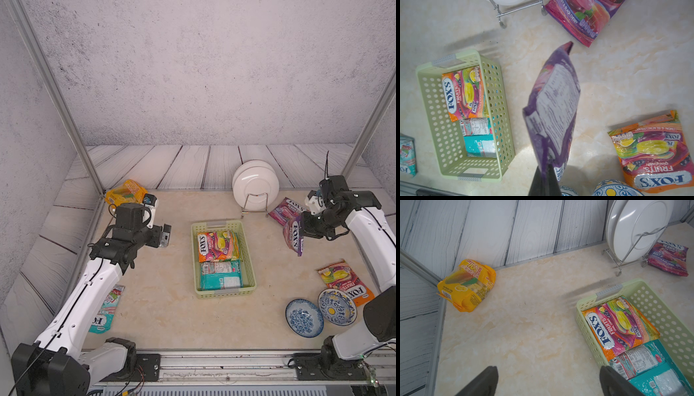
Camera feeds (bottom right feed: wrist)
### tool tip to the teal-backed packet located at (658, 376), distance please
0.323 meters

